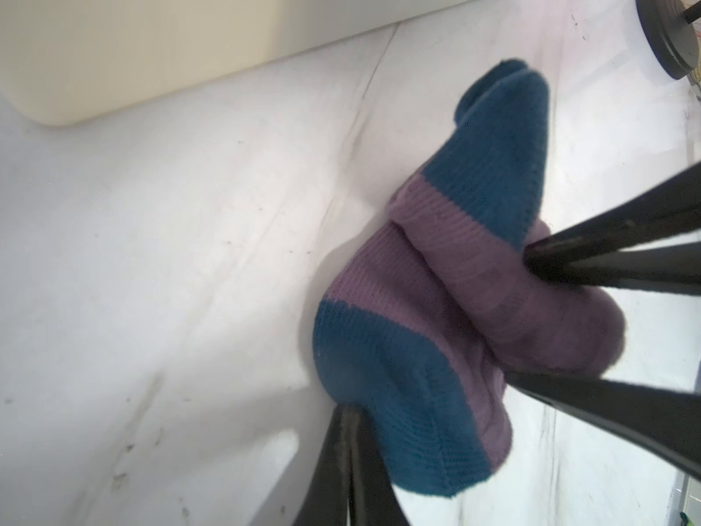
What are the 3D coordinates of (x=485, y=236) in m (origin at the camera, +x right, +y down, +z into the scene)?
(0.042, -0.008, 0.091)

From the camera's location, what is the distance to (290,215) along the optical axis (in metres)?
0.10

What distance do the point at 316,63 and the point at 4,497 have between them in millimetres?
146

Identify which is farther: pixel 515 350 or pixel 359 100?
pixel 359 100

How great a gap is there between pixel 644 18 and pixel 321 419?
53.1cm

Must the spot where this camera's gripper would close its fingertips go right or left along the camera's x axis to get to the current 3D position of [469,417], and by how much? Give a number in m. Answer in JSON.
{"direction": "right", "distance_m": 0.039}

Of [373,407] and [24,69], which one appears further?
[373,407]

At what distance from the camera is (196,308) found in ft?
0.28

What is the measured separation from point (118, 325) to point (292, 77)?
0.10m

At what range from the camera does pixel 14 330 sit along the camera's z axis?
0.07 meters

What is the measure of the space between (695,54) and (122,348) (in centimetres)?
62.5

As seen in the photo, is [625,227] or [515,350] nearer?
[625,227]

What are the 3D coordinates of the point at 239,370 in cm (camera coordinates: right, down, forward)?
(-3.3, 3.0, 8.8)

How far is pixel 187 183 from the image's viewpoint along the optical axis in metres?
0.09

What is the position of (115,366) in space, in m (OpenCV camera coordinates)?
(-0.060, 0.025, 0.075)

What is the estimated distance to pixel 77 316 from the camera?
0.07 m

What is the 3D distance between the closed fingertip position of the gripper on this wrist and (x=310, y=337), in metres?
0.03

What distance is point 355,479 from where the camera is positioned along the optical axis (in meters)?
0.07

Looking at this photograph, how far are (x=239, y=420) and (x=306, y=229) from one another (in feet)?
0.19

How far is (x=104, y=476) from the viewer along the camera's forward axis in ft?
0.23

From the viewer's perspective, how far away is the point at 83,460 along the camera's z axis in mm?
70

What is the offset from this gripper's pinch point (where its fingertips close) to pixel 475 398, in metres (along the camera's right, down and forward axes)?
(0.042, -0.007, 0.002)

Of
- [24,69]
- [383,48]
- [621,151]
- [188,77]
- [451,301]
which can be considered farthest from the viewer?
[621,151]

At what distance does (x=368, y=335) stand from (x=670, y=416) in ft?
0.22

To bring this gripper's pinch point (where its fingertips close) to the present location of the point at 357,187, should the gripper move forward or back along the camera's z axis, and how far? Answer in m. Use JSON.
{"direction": "forward", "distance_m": 0.021}

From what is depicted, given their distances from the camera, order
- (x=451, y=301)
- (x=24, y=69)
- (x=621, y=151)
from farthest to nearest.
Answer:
1. (x=621, y=151)
2. (x=451, y=301)
3. (x=24, y=69)

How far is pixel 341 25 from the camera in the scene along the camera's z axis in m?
0.11
